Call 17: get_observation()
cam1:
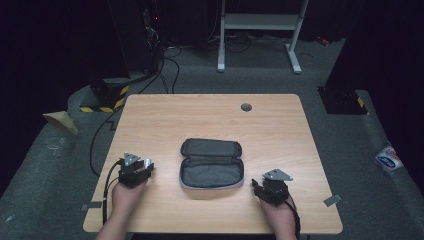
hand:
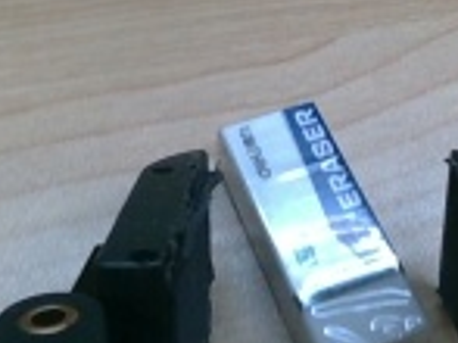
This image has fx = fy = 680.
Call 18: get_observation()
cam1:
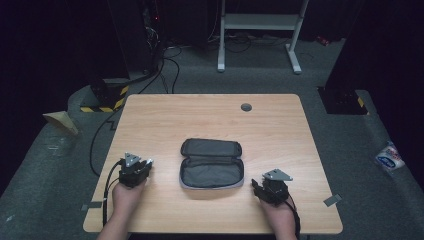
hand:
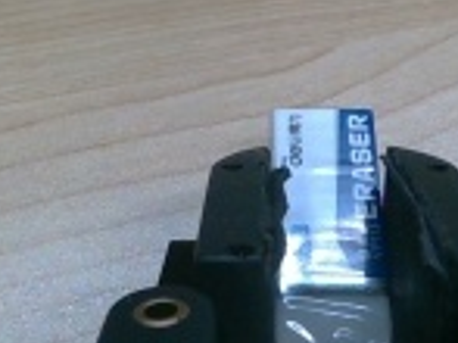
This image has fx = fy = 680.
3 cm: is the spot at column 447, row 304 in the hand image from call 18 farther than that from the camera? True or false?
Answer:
true
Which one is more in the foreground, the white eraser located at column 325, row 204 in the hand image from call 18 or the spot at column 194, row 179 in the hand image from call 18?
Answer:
The white eraser located at column 325, row 204 in the hand image from call 18 is the nearer one.
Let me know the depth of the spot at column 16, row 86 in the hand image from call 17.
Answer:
About 13.1 cm.
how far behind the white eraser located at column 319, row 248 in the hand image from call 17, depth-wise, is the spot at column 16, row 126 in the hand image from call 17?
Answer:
Close to 2.5 cm.
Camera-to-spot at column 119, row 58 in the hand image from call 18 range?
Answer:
I'd estimate 13.9 cm.
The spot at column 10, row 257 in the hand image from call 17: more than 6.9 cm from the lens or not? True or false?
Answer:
true
